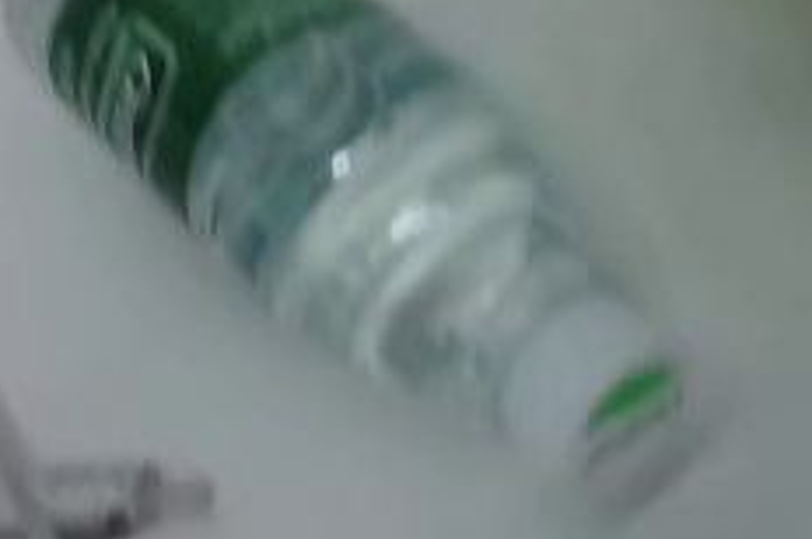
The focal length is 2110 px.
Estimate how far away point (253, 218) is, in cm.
39.5
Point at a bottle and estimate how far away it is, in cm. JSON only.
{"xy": [376, 197], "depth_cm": 38.3}
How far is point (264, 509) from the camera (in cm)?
41.2
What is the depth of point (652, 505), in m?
0.39
